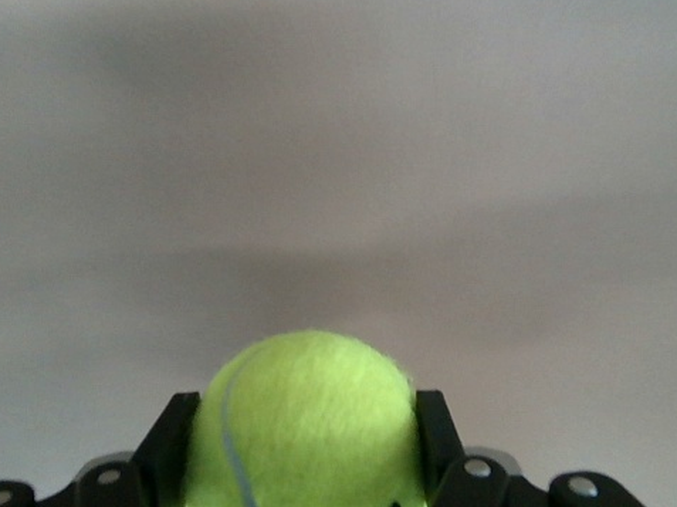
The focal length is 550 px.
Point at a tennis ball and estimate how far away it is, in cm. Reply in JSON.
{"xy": [304, 445], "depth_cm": 11.6}
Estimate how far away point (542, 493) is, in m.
0.111
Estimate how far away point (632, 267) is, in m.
0.246
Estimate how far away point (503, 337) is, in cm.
26.1
